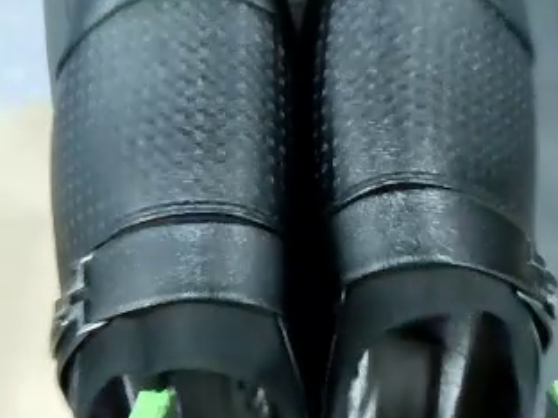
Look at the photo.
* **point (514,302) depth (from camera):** 15.8 centimeters
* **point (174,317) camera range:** 15.6 centimeters
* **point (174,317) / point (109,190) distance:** 4.3 centimeters
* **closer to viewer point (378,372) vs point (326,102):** point (378,372)
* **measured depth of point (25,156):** 34.2 centimeters
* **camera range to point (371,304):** 15.7 centimeters
